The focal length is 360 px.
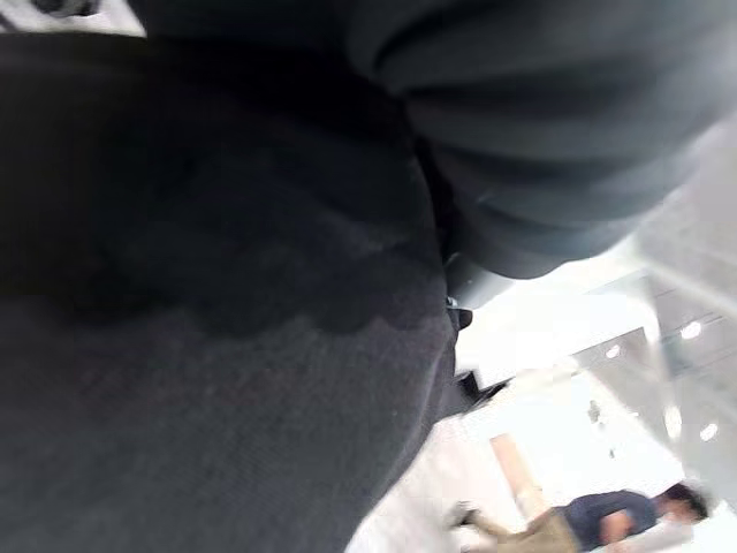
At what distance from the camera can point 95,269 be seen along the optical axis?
93 millimetres

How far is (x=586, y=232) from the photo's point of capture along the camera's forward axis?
89 mm

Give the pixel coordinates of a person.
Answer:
[610,520]

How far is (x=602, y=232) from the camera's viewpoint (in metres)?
0.09

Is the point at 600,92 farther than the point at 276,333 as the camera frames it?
No

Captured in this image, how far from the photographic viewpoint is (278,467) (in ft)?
0.25

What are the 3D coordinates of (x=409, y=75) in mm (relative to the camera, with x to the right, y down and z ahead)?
(6, -43, 70)

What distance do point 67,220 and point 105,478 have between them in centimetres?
6.4

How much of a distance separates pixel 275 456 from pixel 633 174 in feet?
0.31

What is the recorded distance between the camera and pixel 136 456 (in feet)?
0.27

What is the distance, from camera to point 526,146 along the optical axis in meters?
0.07

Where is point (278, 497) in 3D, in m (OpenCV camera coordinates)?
(-0.020, 0.042, 0.075)

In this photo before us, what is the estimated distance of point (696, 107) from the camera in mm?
77

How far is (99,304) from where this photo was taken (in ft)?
0.30

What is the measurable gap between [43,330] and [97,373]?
16mm
